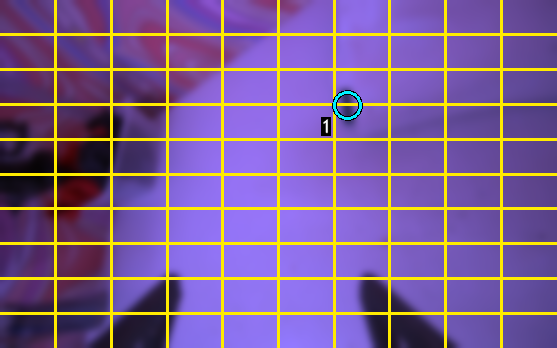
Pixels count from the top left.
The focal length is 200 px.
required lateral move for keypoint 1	right
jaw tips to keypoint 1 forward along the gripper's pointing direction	7.4 in
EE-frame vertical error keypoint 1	1.9 in up
